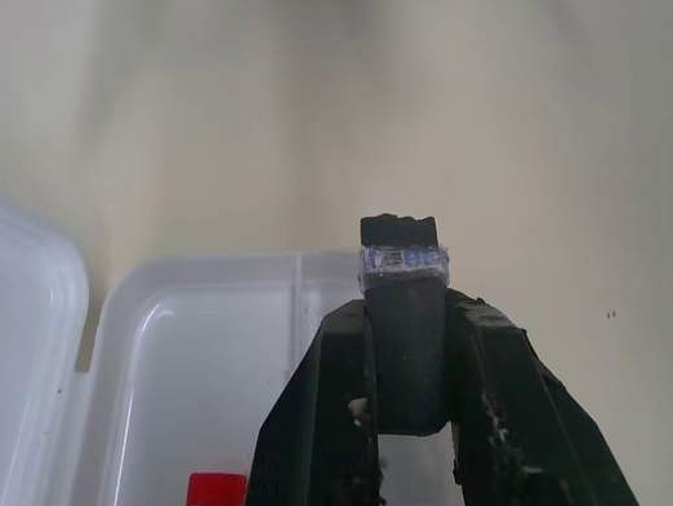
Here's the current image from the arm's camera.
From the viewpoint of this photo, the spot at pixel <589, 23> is 19.6 cm away.
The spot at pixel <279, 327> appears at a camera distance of 14.1 cm.
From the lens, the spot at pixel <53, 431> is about 13.1 cm away.
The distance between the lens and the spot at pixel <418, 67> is 18.7 cm.
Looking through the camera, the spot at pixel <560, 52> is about 18.9 cm away.
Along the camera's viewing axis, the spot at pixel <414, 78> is 18.5 cm out.
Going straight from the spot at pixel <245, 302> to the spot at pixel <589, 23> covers 17.0 cm.
